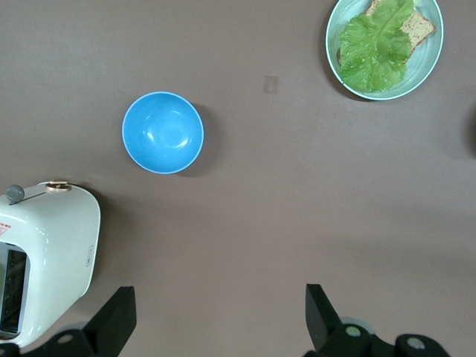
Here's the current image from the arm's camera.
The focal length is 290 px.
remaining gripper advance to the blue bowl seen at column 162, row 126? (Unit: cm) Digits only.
36.9

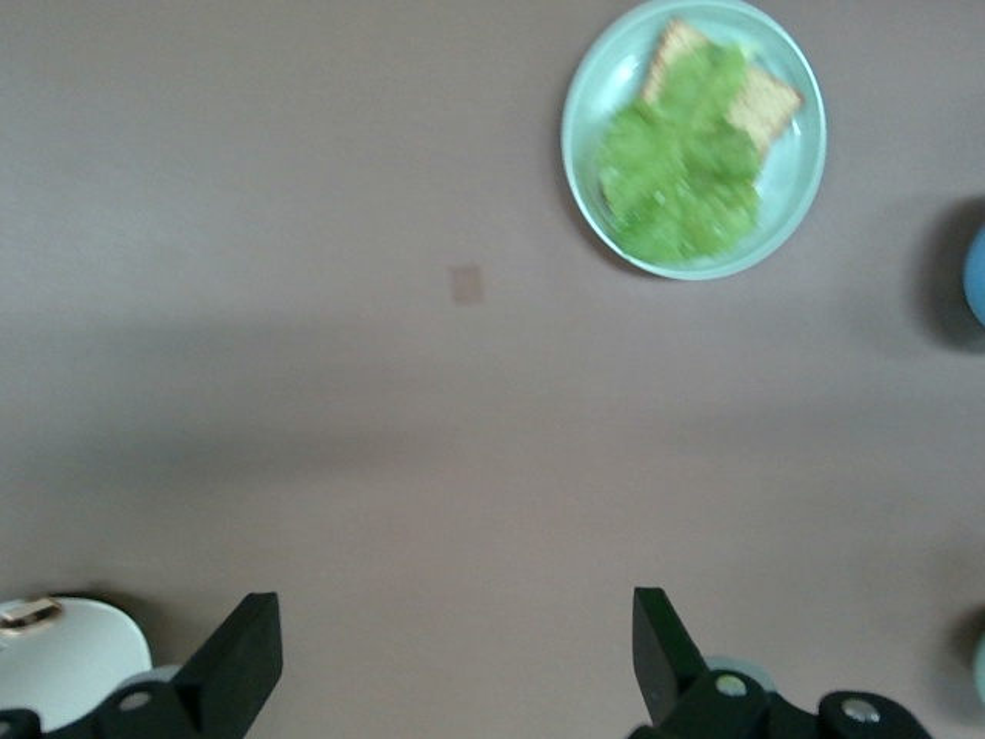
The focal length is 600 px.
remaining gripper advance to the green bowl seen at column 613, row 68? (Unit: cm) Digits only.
30.2

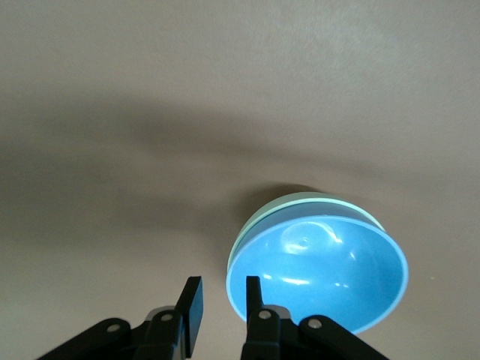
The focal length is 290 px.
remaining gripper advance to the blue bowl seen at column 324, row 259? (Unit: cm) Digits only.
9.3

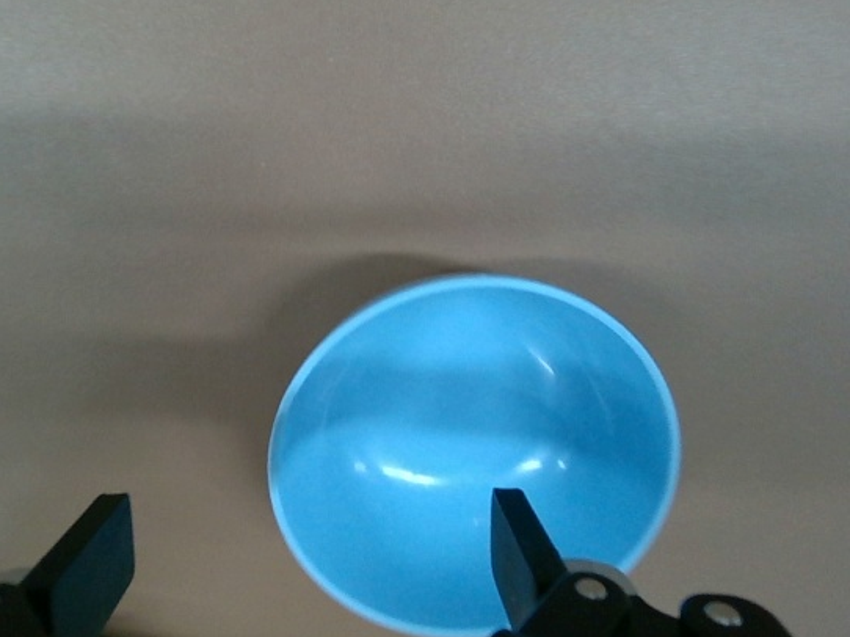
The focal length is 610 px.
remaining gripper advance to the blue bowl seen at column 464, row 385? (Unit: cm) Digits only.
8.2

